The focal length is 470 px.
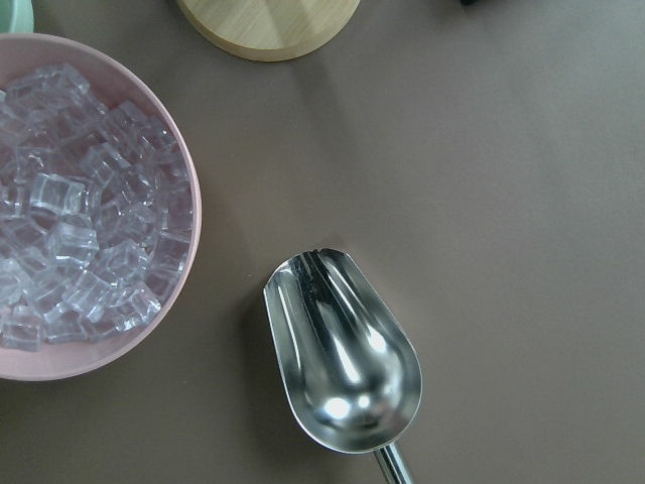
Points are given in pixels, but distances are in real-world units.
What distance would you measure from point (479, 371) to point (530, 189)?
15.2 centimetres

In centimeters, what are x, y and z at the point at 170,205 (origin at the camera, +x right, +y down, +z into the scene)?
(-10.1, -2.3, 30.9)

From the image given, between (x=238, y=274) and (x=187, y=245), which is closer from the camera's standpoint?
(x=187, y=245)

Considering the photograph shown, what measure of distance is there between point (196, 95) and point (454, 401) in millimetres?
319

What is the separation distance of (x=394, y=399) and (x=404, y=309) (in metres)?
0.070

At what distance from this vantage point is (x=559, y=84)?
1.203ft

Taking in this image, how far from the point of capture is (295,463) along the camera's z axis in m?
0.377

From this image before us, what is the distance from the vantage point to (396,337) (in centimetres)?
34.4

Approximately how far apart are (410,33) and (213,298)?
26.0 cm

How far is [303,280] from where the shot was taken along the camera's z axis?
1.185ft

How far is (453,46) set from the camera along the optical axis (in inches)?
14.35

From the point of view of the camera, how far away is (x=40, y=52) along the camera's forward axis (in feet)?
0.916

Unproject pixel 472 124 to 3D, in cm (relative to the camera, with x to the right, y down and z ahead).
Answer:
(11.7, -9.1, 36.7)

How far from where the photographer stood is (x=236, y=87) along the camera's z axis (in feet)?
1.194

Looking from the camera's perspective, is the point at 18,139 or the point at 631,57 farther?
the point at 631,57

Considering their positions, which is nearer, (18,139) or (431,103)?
(18,139)

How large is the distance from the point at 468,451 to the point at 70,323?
315 millimetres

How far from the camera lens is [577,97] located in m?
0.367

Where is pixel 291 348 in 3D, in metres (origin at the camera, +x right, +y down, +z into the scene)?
(-0.024, 0.080, 0.347)

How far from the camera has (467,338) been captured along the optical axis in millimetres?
375

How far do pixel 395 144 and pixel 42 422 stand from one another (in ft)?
1.180
